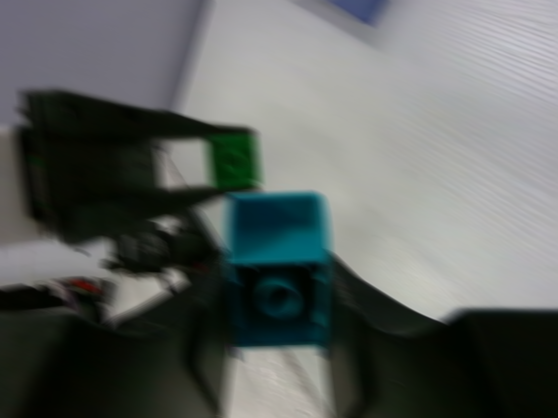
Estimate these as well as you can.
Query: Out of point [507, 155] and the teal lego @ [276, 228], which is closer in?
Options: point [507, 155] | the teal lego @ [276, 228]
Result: the teal lego @ [276, 228]
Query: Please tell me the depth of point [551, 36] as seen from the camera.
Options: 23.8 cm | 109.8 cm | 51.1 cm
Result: 23.8 cm
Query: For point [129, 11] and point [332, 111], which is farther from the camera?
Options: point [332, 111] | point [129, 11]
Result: point [129, 11]
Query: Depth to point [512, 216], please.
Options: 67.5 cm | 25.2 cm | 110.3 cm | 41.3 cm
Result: 25.2 cm
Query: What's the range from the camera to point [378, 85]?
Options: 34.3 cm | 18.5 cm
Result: 34.3 cm
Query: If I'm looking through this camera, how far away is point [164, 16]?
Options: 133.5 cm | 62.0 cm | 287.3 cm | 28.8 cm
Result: 62.0 cm
